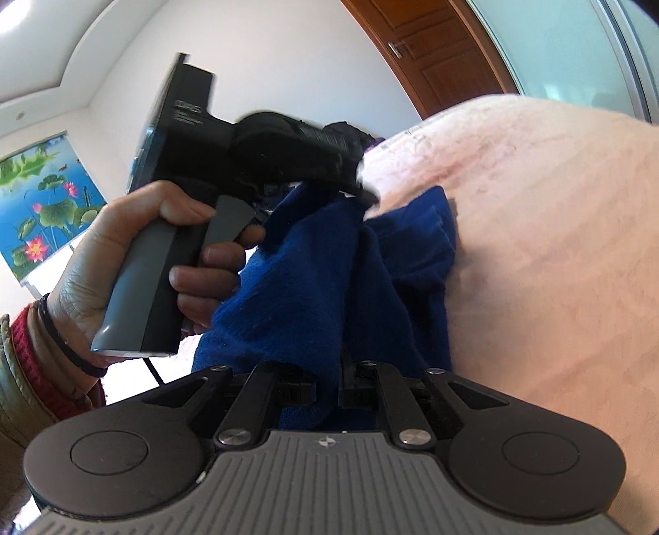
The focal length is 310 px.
farther item, point (163,75) vs point (271,22): Point (163,75)
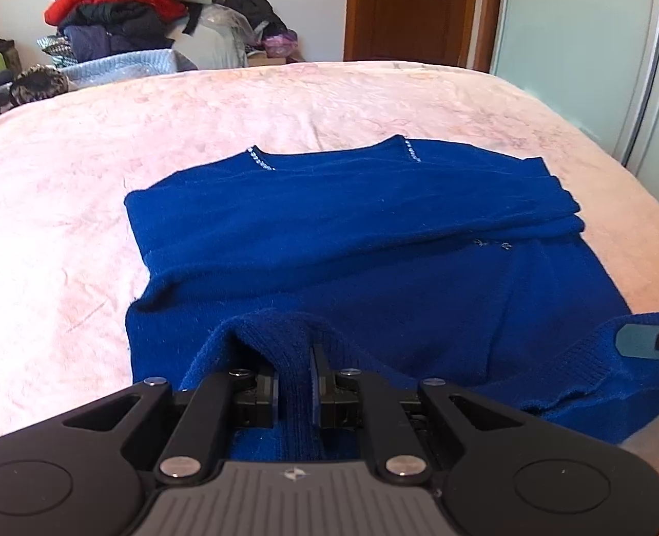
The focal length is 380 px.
farther item, point (586,107) vs point (463,363): Point (586,107)
